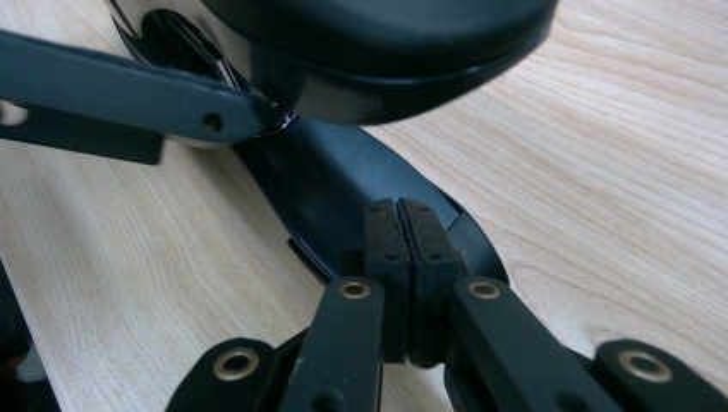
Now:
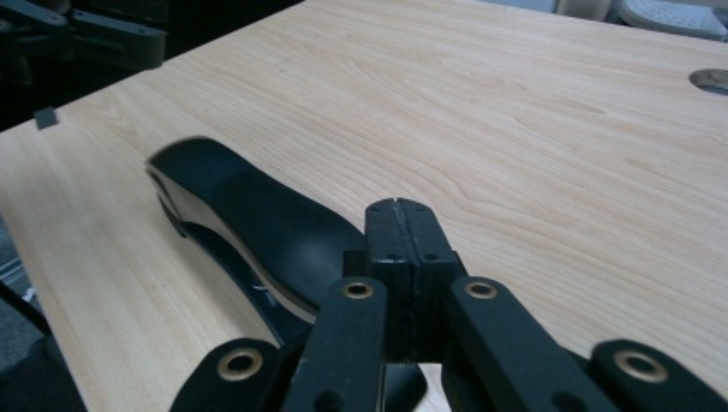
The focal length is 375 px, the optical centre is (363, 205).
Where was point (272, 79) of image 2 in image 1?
out of view
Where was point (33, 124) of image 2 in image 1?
out of view
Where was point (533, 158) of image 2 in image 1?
out of view
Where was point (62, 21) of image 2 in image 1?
out of view
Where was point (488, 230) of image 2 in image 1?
[599, 73]
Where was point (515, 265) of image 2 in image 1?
[645, 121]
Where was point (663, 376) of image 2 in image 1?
on the gripper
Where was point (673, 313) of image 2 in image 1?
out of view
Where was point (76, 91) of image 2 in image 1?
out of view
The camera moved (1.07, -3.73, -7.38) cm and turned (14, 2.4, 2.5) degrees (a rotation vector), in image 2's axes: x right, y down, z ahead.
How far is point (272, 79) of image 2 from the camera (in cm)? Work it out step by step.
Match in image 1: out of view, so can't triangulate
Estimated depth ~ 42.8 cm
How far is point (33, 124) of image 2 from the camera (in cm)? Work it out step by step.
Match in image 1: out of view, so can't triangulate
Estimated depth ~ 41.3 cm
